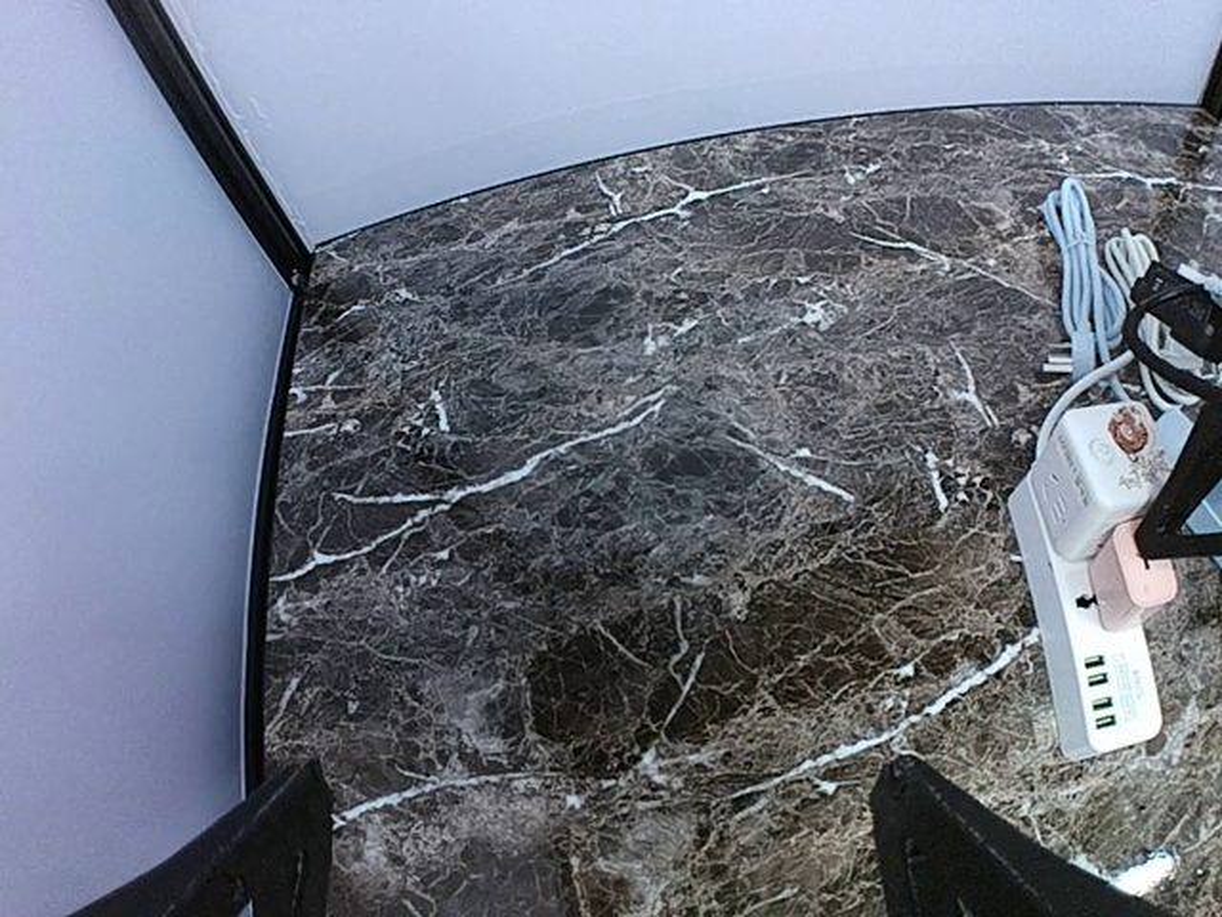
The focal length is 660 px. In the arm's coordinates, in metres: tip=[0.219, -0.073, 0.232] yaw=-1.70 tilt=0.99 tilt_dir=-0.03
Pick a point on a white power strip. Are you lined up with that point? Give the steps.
White power strip: at (1100, 673)
Where the gripper would land if lowered vertically: (679, 819)
Offset right in the picture ~ 0.215 m
Offset up in the picture ~ 0.035 m
Picture right, in the arm's axes = (cos(yaw), sin(yaw)) = (cos(-1.70), sin(-1.70)) = (-0.129, -0.992)
Picture up, in the arm's axes = (-sin(yaw), cos(yaw)) = (0.992, -0.129)
Move = offset right * picture right + offset up * picture up = 0.215 * (-0.129, -0.992) + 0.035 * (0.992, -0.129) = (0.007, -0.218) m
Goal = tip + move = (0.219, -0.073) + (0.007, -0.218) = (0.226, -0.291) m
Length of the move = sqrt(0.007**2 + (-0.218)**2) = 0.218 m
Lined up (within 0.02 m)? 0.218 >= 0.02, so no
